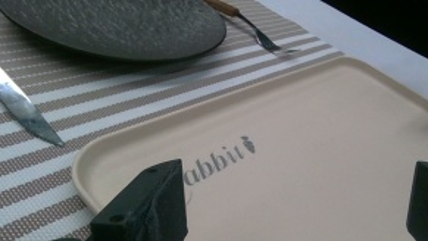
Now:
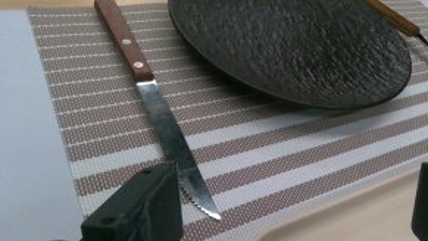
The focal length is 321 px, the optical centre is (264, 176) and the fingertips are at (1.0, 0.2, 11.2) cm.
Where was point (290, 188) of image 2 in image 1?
[128, 120]
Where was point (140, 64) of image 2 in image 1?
out of view
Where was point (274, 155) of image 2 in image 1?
[113, 101]
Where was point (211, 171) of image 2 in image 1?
[54, 116]
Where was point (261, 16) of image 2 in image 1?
[95, 9]
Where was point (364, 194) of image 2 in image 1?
[188, 111]
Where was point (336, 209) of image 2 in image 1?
[163, 124]
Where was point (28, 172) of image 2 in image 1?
out of view
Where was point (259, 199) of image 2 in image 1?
[101, 129]
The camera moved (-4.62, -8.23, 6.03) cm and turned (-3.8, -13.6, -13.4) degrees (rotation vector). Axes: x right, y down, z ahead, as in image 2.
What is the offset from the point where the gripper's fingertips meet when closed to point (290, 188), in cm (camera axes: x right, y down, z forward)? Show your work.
In image 1: (128, 120)
Lens distortion: small
With the camera's turn undone = (128, 120) rotated by (3.8, 13.6, 13.4) degrees = (227, 82)
Parallax in y = 82 − 188 = -106 px
Pixels from centre = 82 − 176 = -94 px
Depth = (focal length × move down − pixels from centre × move ahead) ÷ parallax = (321 × (-8.23) − (-94) × 6.03) ÷ (-106) = (-2641.83 − (-566.82)) ÷ (-106) = -2075.01 ÷ (-106) = 19.6 cm
Right of the camera = (x − centre x) × depth ÷ focal length = (290 − 264) × 19.6 ÷ 321 = 1.6 cm
Down from the camera = (y − centre y) × depth ÷ focal length = (188 − 176) × 19.6 ÷ 321 = 0.7 cm
Offset = (right, down, depth) − fingertips = (1.6, 0.7, 19.6) − (1.0, 0.2, 11.2) = (0.6, 0.5, 8.4) cm
Is that point where the fingertips would close? no
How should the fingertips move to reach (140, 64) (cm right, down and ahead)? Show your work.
In image 1: out of view, so can't triangulate
Depth by eye ≈ 21.0 cm
Right of the camera = (x − centre x) × depth ÷ focal length = (140 − 264) × 21.0 ÷ 321 = -8.1 cm
Down from the camera = (y − centre y) × depth ÷ focal length = (64 − 176) × 21.0 ÷ 321 = -7.3 cm
Offset = (right, down, depth) − fingertips = (-8.1, -7.3, 21.0) − (1.0, 0.2, 11.2) = (-9.1, -7.5, 9.8) cm
Is that point where the fingertips would close? no
